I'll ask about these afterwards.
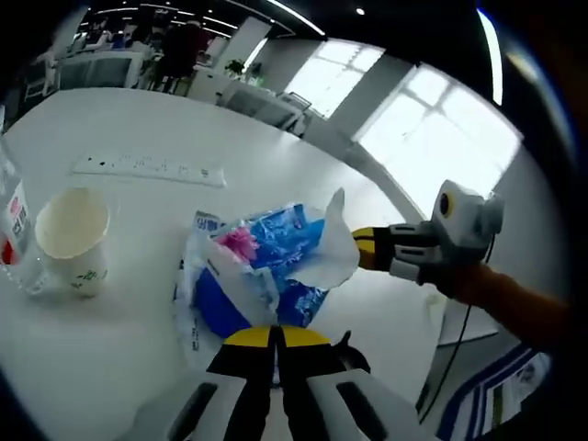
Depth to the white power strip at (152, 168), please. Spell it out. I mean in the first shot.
ten inches
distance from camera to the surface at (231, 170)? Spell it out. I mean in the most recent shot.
fourteen inches
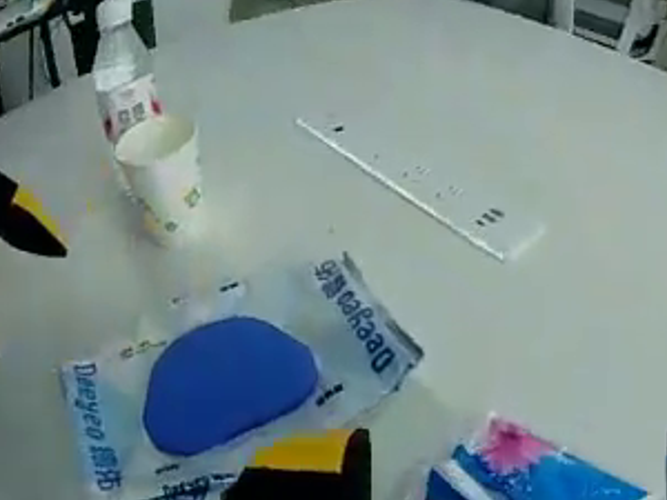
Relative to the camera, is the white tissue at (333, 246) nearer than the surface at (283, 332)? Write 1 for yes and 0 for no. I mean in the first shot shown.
0
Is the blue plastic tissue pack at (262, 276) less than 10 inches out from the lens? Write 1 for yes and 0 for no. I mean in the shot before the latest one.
1
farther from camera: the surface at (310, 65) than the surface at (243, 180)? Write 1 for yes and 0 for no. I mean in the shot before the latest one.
1
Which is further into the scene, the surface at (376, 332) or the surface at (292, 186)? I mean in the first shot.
the surface at (292, 186)
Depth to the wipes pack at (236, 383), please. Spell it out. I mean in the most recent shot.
eleven inches
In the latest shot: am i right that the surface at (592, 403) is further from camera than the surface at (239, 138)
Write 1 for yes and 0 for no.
0
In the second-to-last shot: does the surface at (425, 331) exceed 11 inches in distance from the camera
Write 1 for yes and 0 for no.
1
